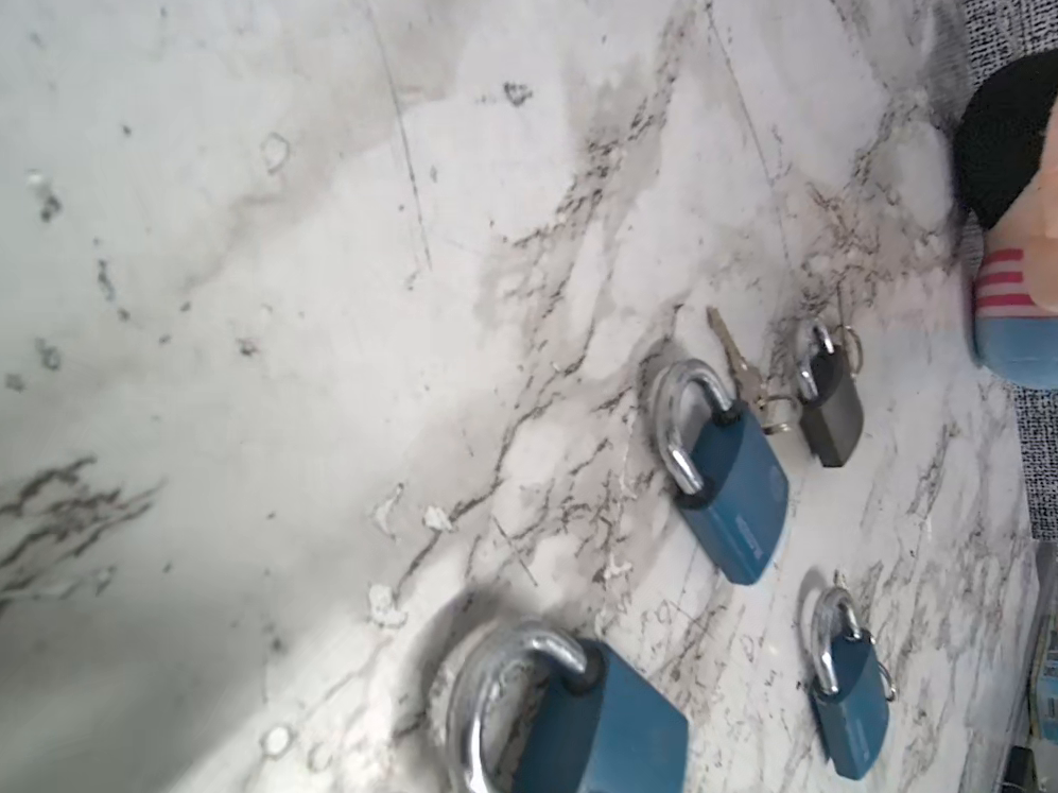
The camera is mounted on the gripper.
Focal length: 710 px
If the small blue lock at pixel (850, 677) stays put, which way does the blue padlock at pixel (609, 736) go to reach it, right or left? Right.
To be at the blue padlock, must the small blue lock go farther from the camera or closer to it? Closer.
